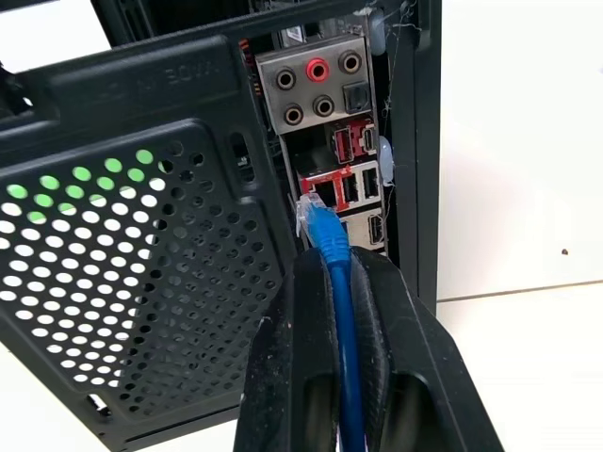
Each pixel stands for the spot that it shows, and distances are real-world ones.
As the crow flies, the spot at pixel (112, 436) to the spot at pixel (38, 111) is 6.2 inches.
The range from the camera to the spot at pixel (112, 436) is 7.2 inches.
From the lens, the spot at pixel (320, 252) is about 3.4 inches away.
